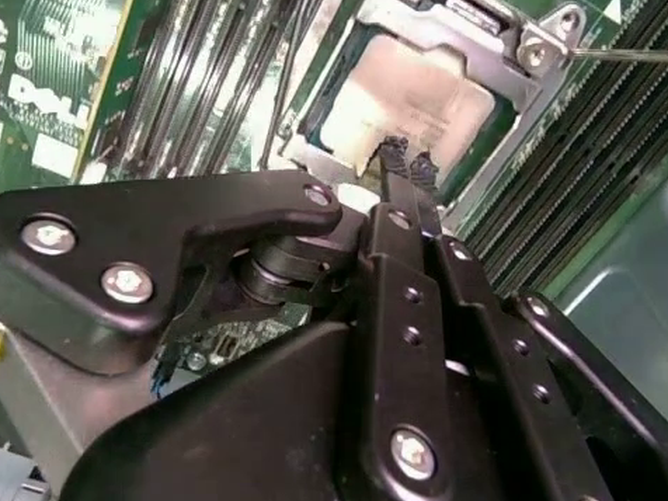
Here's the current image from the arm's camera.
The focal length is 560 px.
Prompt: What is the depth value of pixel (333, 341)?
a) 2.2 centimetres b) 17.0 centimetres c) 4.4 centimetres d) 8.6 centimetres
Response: d

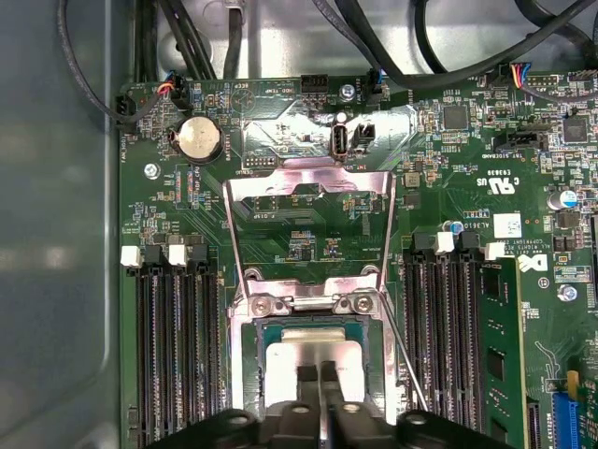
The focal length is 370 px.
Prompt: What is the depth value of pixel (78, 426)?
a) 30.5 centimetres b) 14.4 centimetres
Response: b

